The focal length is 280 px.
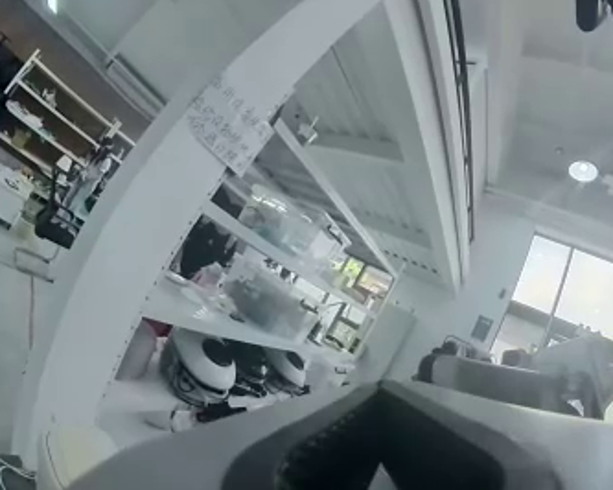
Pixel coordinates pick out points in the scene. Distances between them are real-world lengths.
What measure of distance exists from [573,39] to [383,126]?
121.66 inches

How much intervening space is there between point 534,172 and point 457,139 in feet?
12.988

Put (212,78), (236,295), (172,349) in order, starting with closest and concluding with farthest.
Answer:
(212,78)
(172,349)
(236,295)

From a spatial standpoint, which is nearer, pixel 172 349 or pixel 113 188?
pixel 113 188

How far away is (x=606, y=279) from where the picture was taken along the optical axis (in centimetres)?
345.2

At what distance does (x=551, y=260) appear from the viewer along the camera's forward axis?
422.7 centimetres

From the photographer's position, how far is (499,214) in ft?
16.628

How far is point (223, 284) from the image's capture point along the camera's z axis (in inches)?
75.23

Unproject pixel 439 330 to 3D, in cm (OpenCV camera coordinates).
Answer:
(245.8, 165.0, 472.5)

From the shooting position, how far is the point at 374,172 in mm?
3304

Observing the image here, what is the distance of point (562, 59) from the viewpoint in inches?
94.78

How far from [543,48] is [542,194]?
2824 mm

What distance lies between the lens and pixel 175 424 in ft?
3.864

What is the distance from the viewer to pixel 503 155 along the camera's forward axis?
451.9 centimetres

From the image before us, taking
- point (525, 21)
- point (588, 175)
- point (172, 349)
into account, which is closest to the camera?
point (172, 349)

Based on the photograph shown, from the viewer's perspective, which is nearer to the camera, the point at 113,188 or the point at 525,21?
the point at 113,188

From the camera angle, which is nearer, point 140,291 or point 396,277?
point 140,291

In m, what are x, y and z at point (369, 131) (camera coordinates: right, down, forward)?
(0.611, -1.176, 2.706)

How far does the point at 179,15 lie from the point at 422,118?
9.051 feet

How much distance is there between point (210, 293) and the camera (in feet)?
5.047

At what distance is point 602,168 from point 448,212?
365.1cm

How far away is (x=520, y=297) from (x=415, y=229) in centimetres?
269.1

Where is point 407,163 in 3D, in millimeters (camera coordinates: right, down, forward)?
(837, -706, 2199)
